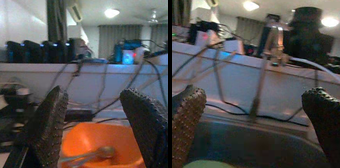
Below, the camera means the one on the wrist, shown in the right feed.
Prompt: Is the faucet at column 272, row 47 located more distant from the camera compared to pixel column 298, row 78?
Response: No

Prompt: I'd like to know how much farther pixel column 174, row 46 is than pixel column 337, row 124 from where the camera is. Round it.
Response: Around 48 cm

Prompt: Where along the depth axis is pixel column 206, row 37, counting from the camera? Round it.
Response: Around 59 cm

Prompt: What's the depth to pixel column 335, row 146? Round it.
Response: Around 8 cm

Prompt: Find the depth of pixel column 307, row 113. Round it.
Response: Around 10 cm

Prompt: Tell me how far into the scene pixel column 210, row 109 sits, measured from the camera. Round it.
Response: Around 61 cm

